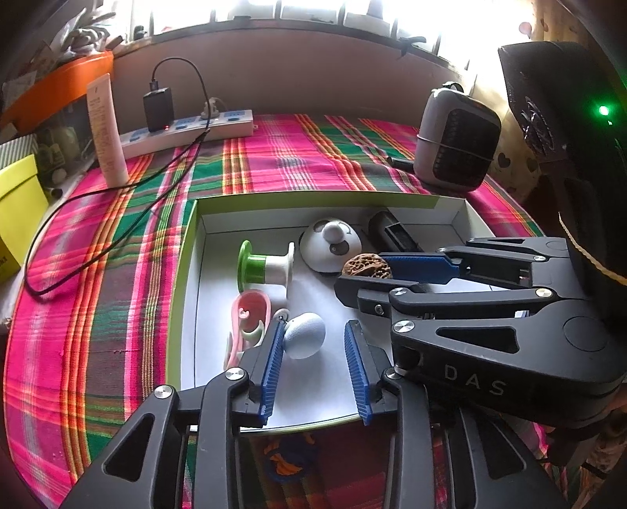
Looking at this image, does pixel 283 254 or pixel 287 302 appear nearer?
pixel 287 302

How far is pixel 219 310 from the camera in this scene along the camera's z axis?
13.9 cm

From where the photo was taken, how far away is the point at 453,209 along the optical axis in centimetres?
20.7

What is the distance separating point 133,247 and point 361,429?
211mm

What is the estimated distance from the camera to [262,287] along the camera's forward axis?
6.03 inches

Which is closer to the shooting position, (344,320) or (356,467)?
(356,467)

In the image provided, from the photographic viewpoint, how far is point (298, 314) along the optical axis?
145 mm

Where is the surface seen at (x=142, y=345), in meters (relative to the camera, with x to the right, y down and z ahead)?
(-0.106, 0.049, 0.117)

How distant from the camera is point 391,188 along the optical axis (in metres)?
0.259

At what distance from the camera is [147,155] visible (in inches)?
10.68

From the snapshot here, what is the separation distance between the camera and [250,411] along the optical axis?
64mm

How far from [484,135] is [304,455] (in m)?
0.350

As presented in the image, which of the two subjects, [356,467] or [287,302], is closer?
[356,467]

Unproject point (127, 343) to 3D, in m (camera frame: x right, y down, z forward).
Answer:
(-0.120, 0.049, 0.115)

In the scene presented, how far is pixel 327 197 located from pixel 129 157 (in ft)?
1.085

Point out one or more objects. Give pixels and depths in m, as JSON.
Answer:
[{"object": "white box", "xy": [451, 213], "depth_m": 0.212}, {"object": "plaid-covered table", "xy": [118, 313], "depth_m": 0.125}, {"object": "pale egg-shaped ball", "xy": [305, 336], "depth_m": 0.115}]

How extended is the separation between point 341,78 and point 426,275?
515 mm

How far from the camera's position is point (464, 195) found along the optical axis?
0.283 metres
